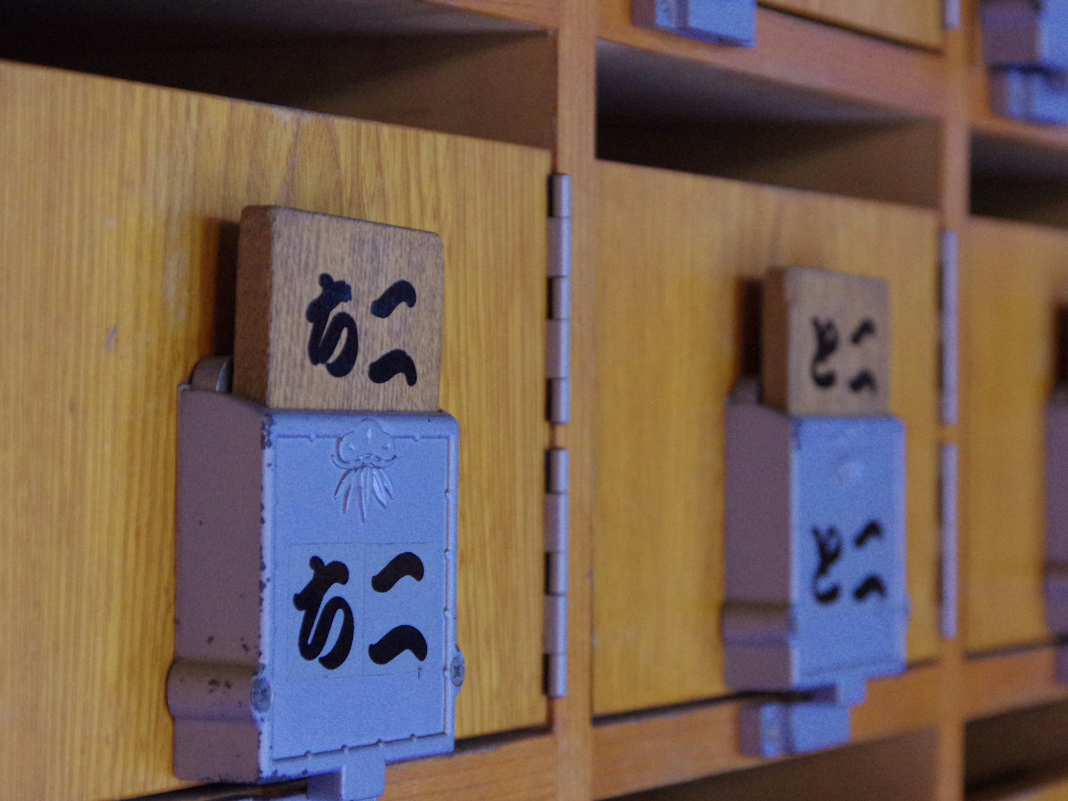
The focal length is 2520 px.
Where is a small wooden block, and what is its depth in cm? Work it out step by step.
Location: (338, 313)
Edges: (238, 271), (439, 356)
Span in pixels = √((439 − 238)² + (356 − 271)²) = 218 px
Physical span ≈ 6.1 cm
Depth = focal length × physical span / span in pixels = 2520 × 6.1 / 218 = 70.5 cm
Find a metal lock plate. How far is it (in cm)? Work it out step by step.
Location: (313, 592)
Edges: (304, 776), (318, 414)
Span in pixels = √((318 − 304)² + (776 − 414)²) = 362 px
Physical span ≈ 10.0 cm
Depth = focal length × physical span / span in pixels = 2520 × 10.0 / 362 = 69.6 cm
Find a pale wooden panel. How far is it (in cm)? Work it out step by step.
Location: (687, 395)
Edges: (643, 707), (776, 189)
Span in pixels = √((776 − 643)² + (707 − 189)²) = 535 px
Physical span ≈ 17.8 cm
Depth = focal length × physical span / span in pixels = 2520 × 17.8 / 535 = 83.8 cm
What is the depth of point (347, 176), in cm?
73.8
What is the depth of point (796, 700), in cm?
87.7
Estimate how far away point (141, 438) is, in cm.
68.9
